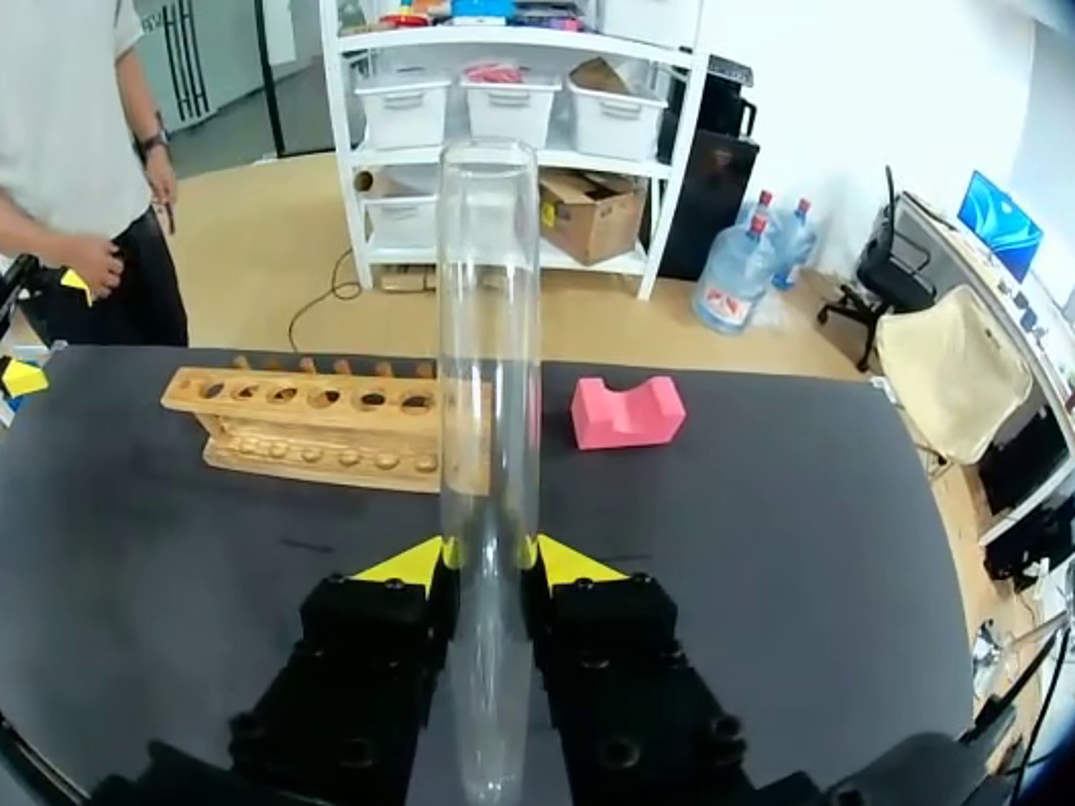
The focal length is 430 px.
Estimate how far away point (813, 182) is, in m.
1.573
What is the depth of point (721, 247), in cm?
142.2
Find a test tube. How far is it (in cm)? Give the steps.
Pixel: (487, 367)
Opposite edges: (442, 479), (538, 479)
Apparent span = 538 - 442 = 96 px
Physical span ~ 2.2 cm
Distance from the camera = focal length * physical span / apparent span = 430 * 2.2 / 96 = 9.9 cm
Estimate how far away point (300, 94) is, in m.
2.451
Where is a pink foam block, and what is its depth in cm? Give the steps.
Pixel: (642, 418)
Opposite edges: (628, 392), (630, 447)
Apparent span = sqrt((630 - 628)**2 + (447 - 392)**2) = 55 px
Physical span ~ 4.4 cm
Distance from the camera = focal length * physical span / apparent span = 430 * 4.4 / 55 = 34.4 cm
